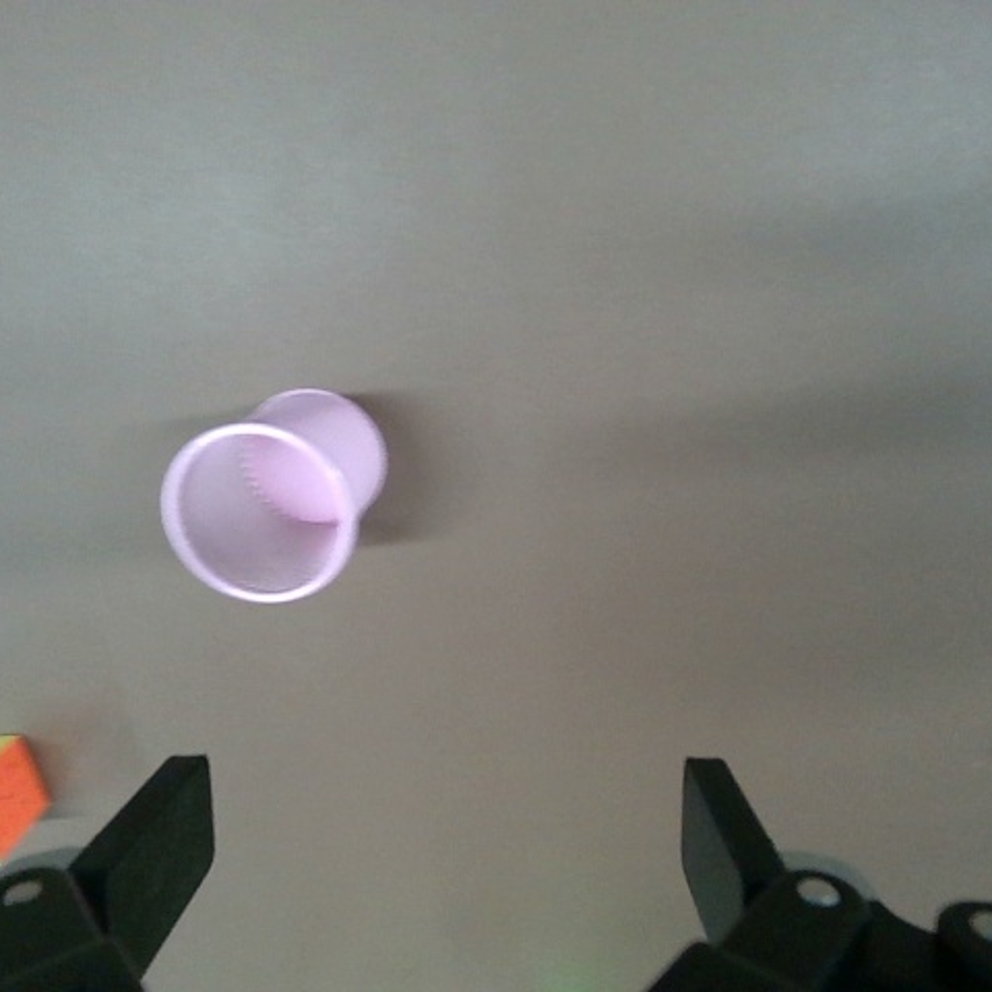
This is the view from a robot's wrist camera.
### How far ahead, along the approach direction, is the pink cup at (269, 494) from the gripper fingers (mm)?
303 mm

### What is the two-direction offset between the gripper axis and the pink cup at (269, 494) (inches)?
4.8 in to the left / 1.6 in up

